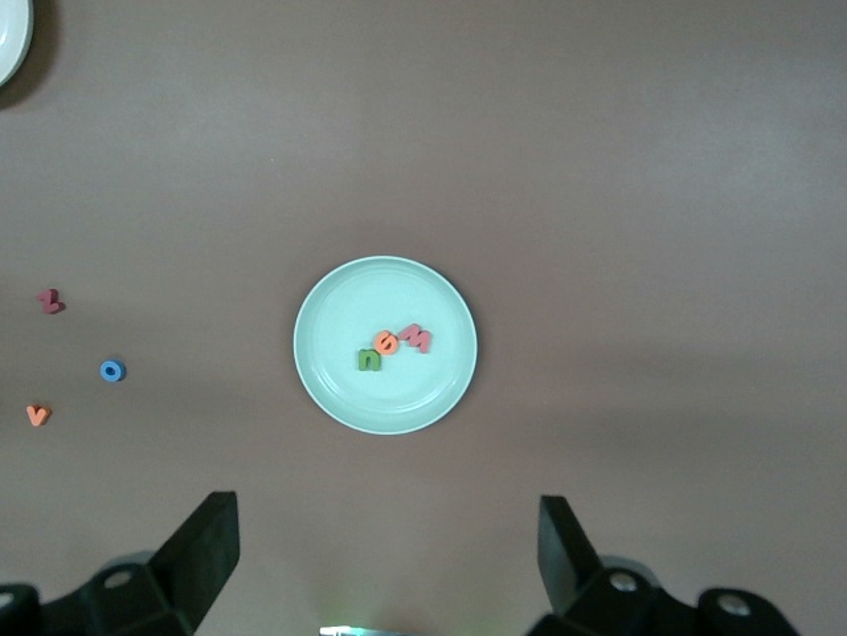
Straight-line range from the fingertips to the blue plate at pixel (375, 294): 40.8 cm.
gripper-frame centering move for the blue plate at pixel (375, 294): Left 4.2 cm / up 4.1 cm.
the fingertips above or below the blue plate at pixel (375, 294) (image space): Below.
